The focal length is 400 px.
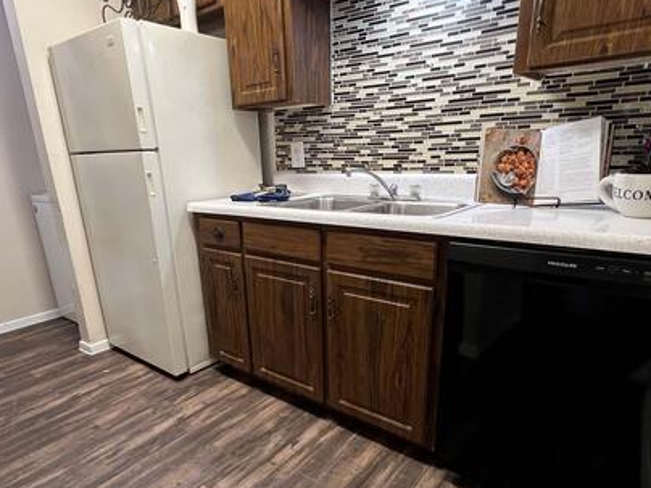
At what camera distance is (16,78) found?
264 centimetres

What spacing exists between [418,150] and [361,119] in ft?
1.08

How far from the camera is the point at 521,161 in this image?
4.93 feet

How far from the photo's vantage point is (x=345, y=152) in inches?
80.6

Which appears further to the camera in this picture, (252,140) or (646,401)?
(252,140)

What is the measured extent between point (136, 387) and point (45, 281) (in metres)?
1.47

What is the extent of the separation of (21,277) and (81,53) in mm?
1742

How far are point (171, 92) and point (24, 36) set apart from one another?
83 centimetres

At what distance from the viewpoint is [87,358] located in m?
2.27

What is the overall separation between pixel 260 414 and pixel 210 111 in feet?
4.80

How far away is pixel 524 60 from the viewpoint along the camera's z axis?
48.0 inches

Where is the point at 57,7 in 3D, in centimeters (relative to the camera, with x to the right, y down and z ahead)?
(-136, -119, 203)

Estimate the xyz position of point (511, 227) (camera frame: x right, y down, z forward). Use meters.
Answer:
(0.50, -0.04, 1.10)

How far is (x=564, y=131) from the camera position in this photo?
1.42m

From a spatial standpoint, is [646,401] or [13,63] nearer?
[646,401]

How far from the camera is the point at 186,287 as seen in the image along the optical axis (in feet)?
6.57

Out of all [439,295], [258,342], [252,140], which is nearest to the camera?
[439,295]

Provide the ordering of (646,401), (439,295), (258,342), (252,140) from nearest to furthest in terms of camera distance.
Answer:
(646,401) < (439,295) < (258,342) < (252,140)

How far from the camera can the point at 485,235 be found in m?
1.14

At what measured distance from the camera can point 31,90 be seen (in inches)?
78.1

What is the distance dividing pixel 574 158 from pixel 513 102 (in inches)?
12.4

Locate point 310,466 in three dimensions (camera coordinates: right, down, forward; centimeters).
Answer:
(-6, 83, 146)

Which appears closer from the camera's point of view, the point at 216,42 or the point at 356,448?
the point at 356,448
